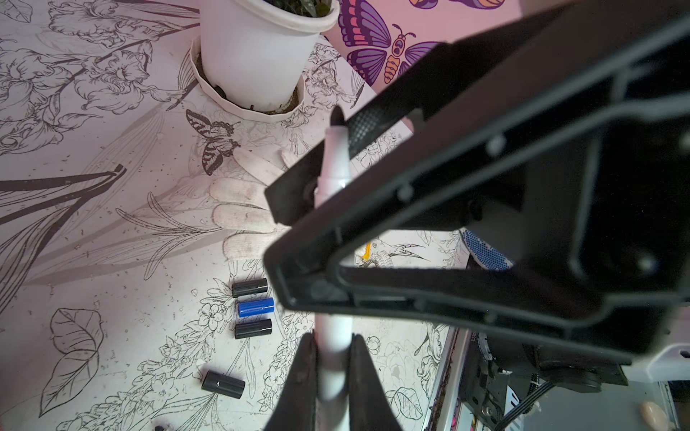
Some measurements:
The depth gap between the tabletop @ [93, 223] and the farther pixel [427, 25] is 22.8 cm.
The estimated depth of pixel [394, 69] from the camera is 52.2 cm.
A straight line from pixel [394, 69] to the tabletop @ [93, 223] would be 54.9 cm long.
